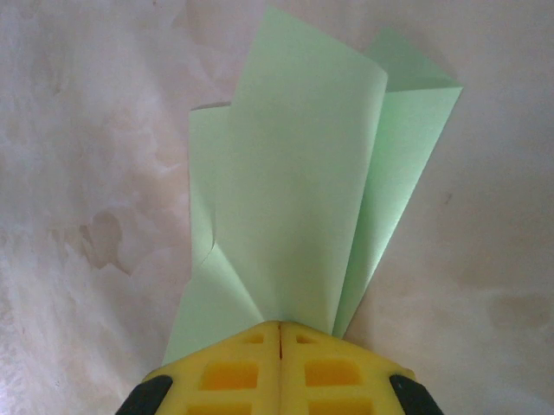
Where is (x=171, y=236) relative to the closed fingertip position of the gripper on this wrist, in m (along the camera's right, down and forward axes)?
(-0.038, -0.026, 0.027)

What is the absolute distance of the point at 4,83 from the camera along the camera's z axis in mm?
202

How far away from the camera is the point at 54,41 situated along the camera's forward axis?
15.7 centimetres

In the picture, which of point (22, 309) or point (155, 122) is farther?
point (22, 309)

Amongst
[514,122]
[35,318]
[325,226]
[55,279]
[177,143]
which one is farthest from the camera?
[35,318]

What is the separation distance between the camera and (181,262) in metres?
0.119

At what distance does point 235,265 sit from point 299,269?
2.3cm

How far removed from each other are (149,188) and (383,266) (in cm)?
8.9

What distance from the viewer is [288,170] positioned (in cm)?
8.5

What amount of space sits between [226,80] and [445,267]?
0.074 meters

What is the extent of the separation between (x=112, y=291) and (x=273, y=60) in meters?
0.126

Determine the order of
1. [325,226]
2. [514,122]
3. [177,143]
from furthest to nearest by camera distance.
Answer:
[177,143], [325,226], [514,122]

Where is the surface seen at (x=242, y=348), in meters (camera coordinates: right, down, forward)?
(-0.008, 0.030, 0.074)

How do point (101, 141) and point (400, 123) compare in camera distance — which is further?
point (101, 141)

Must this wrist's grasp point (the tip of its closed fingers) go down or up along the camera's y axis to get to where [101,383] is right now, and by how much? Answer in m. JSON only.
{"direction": "down", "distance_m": 0.053}

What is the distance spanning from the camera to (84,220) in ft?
0.529

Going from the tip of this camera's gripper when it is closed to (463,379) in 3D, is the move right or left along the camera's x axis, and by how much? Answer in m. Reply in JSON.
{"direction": "right", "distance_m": 0.037}

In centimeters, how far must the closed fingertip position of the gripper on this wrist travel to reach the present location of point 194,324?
3.9

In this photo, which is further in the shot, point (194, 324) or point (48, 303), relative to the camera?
point (48, 303)

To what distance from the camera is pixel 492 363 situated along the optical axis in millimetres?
64

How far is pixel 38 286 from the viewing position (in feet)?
0.696

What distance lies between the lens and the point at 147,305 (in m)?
0.137

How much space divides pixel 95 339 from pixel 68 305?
0.031 m

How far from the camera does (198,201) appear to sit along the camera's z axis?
0.109m

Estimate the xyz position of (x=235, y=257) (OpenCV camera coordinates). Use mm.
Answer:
(-12, 14, 101)

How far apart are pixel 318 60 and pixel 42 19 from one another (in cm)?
15.8

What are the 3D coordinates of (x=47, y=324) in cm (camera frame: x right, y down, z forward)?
(-14.4, 7.1, 21.1)
